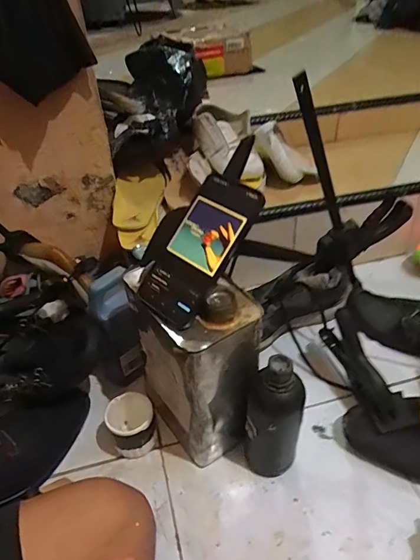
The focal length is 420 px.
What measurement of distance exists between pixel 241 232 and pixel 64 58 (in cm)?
92.5

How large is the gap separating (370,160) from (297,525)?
869 mm

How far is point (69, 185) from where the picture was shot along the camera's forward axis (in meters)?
0.80

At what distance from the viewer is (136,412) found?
582mm

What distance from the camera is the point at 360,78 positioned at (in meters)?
1.82

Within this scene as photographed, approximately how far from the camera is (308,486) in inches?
21.03

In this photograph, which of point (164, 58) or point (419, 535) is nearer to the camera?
point (419, 535)

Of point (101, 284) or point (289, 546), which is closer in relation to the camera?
point (289, 546)

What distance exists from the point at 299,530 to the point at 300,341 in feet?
0.99

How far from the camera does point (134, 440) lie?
556 millimetres

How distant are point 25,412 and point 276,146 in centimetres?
63.3

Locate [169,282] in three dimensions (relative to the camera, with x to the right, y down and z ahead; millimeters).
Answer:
(-45, 3, 461)

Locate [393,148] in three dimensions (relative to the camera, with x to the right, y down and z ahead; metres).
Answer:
(0.466, -0.334, 1.059)

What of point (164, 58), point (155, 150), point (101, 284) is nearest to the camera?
point (101, 284)

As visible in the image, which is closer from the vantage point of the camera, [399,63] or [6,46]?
[6,46]

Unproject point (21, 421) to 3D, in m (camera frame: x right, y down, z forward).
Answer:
(-0.263, 0.198, 0.581)

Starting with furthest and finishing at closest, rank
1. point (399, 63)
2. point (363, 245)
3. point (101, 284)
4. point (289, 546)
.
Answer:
point (399, 63) > point (363, 245) > point (101, 284) > point (289, 546)

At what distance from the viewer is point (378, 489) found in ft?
1.71

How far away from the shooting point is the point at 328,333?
677 millimetres

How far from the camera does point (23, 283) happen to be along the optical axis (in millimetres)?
748

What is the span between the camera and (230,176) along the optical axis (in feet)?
1.57

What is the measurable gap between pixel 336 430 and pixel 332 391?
6.6 cm

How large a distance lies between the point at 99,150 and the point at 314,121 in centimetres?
42.2
